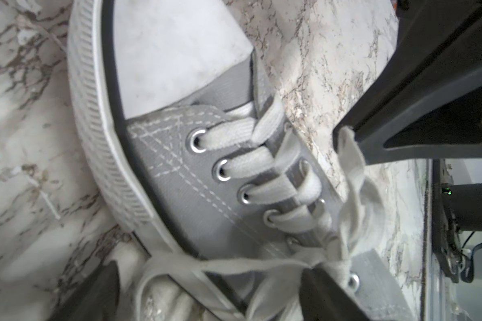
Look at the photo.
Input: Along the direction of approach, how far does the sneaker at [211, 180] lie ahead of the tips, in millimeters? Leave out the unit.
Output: 20
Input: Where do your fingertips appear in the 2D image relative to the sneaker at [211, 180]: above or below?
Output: Below.
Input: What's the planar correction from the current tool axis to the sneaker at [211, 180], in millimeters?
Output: right by 1, then up by 24
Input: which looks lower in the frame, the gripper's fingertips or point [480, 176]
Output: The gripper's fingertips.
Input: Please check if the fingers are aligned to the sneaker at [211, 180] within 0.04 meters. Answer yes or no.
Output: Yes.
